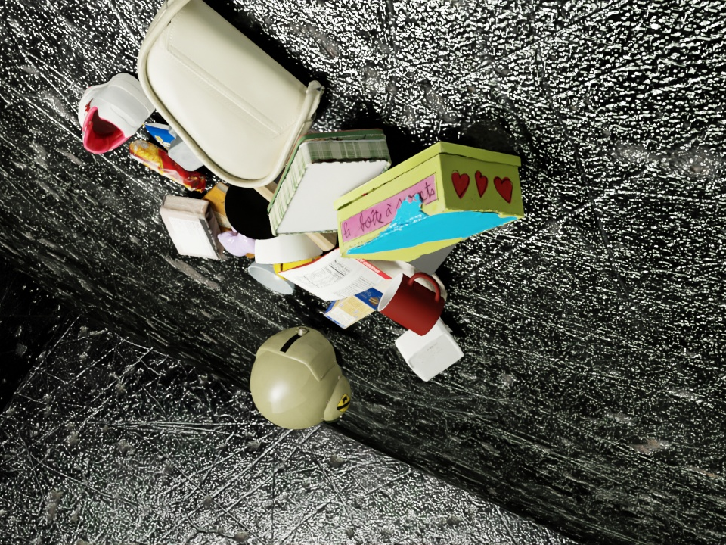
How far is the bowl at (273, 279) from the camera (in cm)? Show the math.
Edges: (251, 263), (291, 294)
True span ~ 10.7 cm
Span in pixels = sqrt((291 - 251)**2 + (294 - 263)**2) = 51 px
Focal length ~ 690 px
Distance from the camera = focal length * true span / span in pixels = 690 * 10.7 / 51 = 144.8 cm
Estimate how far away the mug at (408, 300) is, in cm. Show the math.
Edges: (434, 277), (402, 326)
True span ~ 9.3 cm
Span in pixels = sqrt((434 - 402)**2 + (326 - 277)**2) = 59 px
Distance from the camera = focal length * true span / span in pixels = 690 * 9.3 / 59 = 108.8 cm
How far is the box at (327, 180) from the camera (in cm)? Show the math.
Edges: (271, 232), (381, 130)
True span ~ 19.6 cm
Span in pixels = sqrt((381 - 271)**2 + (232 - 130)**2) = 150 px
Distance from the camera = focal length * true span / span in pixels = 690 * 19.6 / 150 = 90.2 cm
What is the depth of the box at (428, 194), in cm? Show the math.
Edges: (338, 236), (520, 164)
True span ~ 23.3 cm
Span in pixels = sqrt((520 - 338)**2 + (236 - 164)**2) = 196 px
Distance from the camera = focal length * true span / span in pixels = 690 * 23.3 / 196 = 82.0 cm
